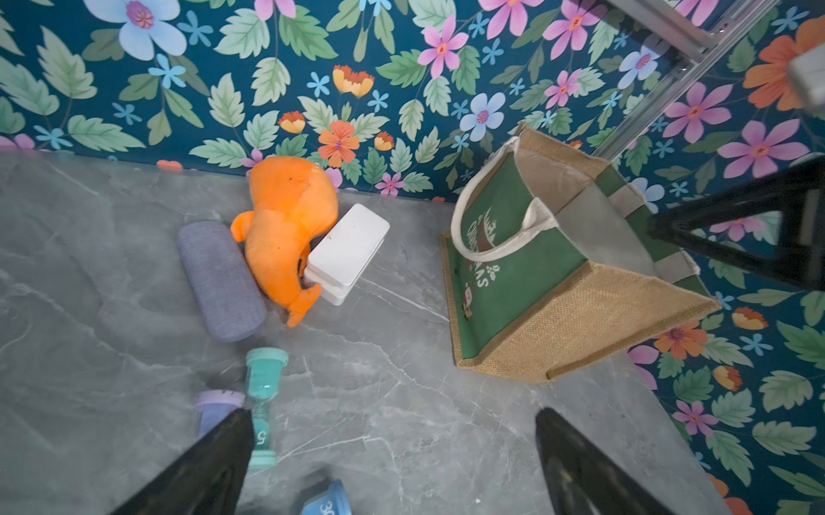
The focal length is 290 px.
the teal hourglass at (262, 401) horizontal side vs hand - left
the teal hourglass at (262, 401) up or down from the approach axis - down
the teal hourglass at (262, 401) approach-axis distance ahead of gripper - 6 inches
